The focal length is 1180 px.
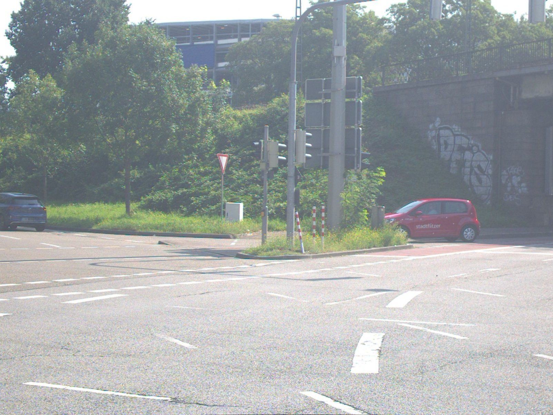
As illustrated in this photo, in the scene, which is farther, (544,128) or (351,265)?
(544,128)

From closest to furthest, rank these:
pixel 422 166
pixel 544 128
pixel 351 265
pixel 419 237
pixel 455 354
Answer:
pixel 455 354 < pixel 351 265 < pixel 419 237 < pixel 544 128 < pixel 422 166

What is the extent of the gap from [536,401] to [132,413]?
3.17 meters

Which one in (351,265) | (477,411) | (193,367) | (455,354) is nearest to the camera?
(477,411)

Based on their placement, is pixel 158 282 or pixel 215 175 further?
pixel 215 175

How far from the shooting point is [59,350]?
12.2m

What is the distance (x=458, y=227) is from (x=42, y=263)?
1729cm

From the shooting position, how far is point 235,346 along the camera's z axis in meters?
12.7

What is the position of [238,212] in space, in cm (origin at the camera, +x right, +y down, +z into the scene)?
(-144, 17, 4498)

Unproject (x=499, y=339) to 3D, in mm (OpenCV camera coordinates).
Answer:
(2557, 1498, 13551)

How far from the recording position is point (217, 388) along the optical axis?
991 centimetres

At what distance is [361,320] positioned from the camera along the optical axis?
49.6ft

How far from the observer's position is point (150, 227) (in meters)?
44.6

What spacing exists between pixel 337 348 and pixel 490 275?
11794 mm

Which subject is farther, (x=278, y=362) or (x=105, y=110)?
(x=105, y=110)

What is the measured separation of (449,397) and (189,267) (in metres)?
16.4

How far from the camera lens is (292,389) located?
9978 millimetres

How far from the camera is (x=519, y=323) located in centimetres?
1520

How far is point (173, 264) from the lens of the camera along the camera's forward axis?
26.7m

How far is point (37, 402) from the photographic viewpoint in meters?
9.35

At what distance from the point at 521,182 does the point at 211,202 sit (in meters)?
12.9

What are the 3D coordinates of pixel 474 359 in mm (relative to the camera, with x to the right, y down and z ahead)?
(1971, 1504, 11794)

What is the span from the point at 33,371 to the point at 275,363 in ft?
7.49
